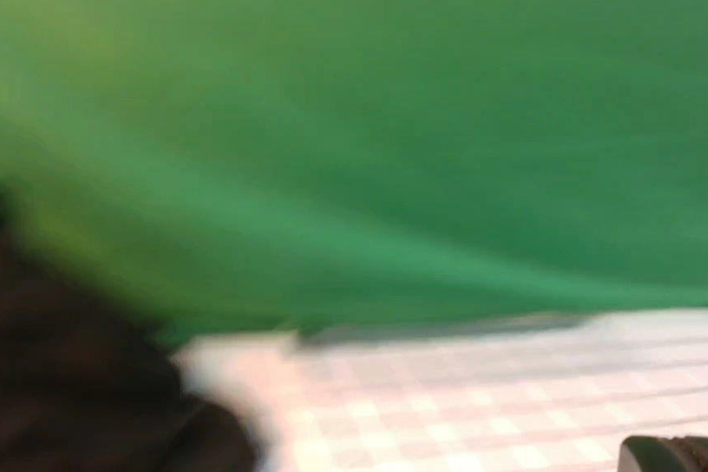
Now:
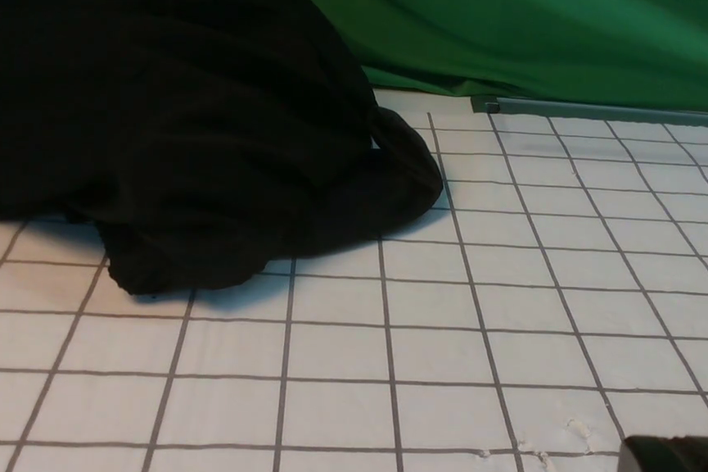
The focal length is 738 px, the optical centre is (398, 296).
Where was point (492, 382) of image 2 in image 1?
out of view
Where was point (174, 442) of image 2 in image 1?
out of view
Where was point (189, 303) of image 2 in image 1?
out of view
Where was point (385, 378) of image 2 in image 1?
out of view
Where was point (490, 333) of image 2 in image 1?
out of view
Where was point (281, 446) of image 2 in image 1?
out of view
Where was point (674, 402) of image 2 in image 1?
out of view
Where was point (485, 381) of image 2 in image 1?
out of view
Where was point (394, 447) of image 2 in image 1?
out of view
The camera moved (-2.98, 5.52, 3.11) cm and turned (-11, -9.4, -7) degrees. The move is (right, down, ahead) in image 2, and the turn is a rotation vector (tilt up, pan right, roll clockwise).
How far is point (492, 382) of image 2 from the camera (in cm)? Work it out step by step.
Match in image 1: out of view, so can't triangulate
Depth: about 34.2 cm
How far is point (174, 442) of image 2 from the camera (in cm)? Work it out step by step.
Match in image 1: out of view, so can't triangulate
Depth: about 29.8 cm
